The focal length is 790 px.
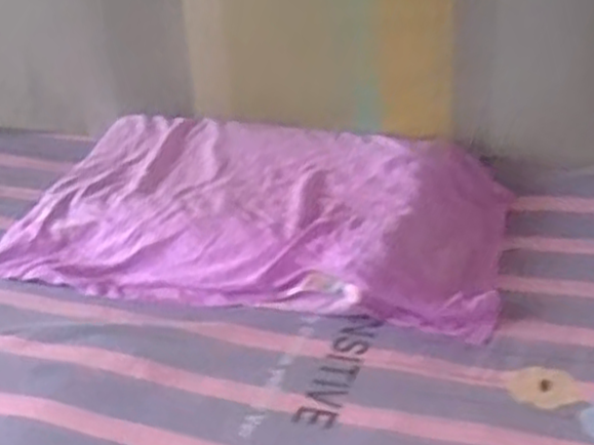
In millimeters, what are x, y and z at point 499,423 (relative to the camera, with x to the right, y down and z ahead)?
(212, 212, 837)

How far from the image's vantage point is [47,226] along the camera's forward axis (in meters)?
1.142

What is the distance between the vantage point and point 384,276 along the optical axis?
97.7 centimetres

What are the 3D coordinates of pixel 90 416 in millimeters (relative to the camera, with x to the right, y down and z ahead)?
(-226, 213, 855)

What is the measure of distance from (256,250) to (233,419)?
254mm

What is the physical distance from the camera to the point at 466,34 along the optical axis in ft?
5.126

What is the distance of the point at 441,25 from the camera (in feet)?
4.328

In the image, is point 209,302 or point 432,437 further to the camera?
point 209,302

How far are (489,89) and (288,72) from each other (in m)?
0.520

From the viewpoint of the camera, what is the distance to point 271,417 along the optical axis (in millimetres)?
859

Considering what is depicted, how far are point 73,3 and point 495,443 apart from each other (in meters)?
1.035

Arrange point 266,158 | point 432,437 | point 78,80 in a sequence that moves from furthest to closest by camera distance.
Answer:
point 78,80 → point 266,158 → point 432,437

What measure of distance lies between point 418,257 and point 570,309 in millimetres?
200

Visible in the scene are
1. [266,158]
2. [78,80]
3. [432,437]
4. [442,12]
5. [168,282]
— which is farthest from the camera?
[78,80]

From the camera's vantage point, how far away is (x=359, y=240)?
1021mm

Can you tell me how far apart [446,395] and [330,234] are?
0.872 ft

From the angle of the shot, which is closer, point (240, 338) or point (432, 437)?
point (432, 437)

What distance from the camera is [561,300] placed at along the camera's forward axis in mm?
1029

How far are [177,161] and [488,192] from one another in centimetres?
47.2

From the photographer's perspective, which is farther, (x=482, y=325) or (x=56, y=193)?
(x=56, y=193)

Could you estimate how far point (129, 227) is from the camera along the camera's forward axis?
1106 millimetres

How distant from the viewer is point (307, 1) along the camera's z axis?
1.326 m

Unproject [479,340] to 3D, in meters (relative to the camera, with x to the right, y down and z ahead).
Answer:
(0.217, 0.141, 0.946)
